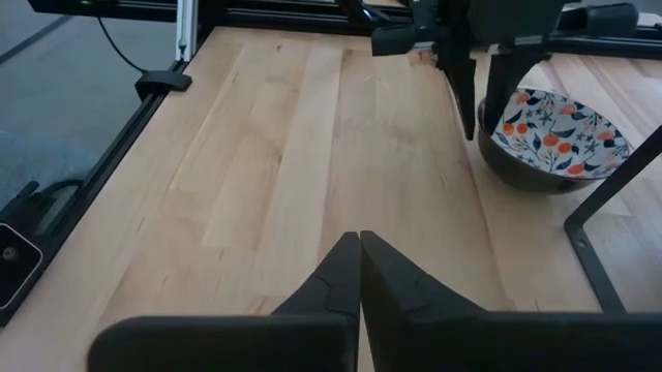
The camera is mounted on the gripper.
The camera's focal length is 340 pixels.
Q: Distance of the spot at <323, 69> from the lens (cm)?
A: Looking through the camera, the spot at <323, 69> is about 43.3 centimetres away.
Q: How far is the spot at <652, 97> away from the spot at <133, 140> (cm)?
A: The direct distance between the spot at <652, 97> and the spot at <133, 140> works out to 61.5 centimetres.
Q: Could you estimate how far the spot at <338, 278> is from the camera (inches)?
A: The spot at <338, 278> appears at a camera distance of 2.8 inches.
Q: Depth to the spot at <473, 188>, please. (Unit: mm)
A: The z-distance from the camera to the spot at <473, 188> is 307 millimetres.
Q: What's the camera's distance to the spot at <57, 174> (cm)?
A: From the lens, the spot at <57, 174> is about 45.8 centimetres away.
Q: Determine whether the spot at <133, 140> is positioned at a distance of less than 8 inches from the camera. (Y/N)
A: N
